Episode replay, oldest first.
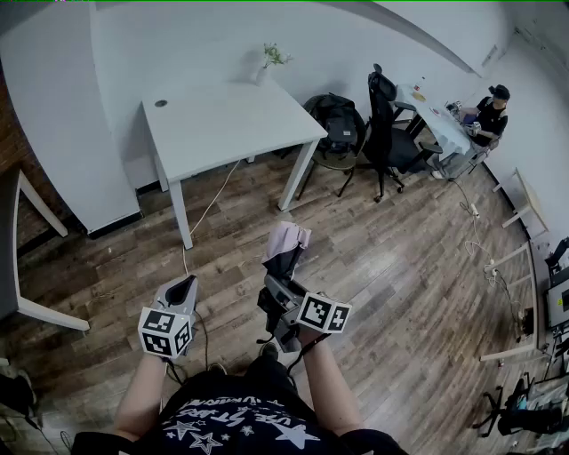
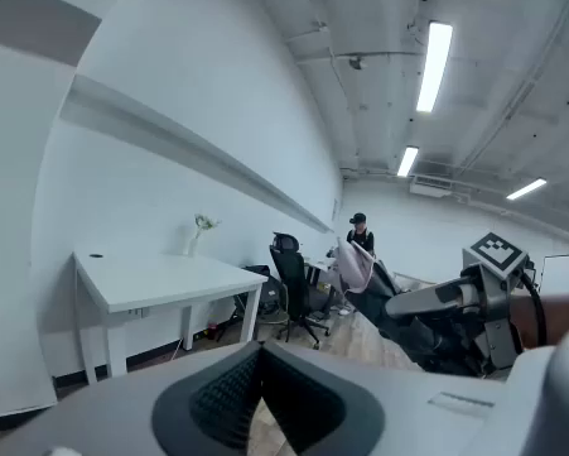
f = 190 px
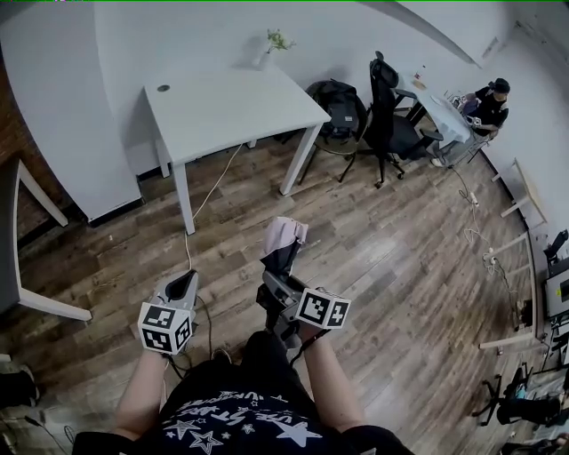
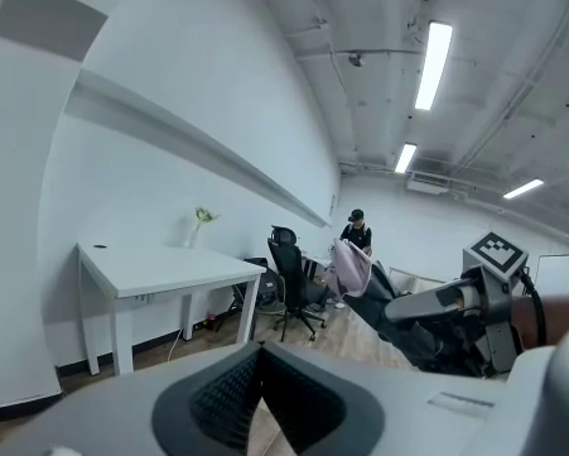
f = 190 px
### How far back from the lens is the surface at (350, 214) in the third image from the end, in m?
5.21 metres

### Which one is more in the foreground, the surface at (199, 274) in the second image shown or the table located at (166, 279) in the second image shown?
The table located at (166, 279) in the second image shown

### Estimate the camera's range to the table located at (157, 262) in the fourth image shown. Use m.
0.66 metres

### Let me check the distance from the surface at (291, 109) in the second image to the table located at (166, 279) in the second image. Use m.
2.19 metres

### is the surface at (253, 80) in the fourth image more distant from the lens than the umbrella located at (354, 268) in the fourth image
Yes

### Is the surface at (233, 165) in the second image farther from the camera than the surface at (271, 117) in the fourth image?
No

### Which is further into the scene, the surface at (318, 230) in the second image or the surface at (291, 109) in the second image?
The surface at (318, 230) in the second image

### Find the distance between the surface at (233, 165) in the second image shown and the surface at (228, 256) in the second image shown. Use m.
0.77 metres

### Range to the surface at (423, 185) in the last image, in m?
4.37 metres

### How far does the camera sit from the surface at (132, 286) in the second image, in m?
0.44 metres

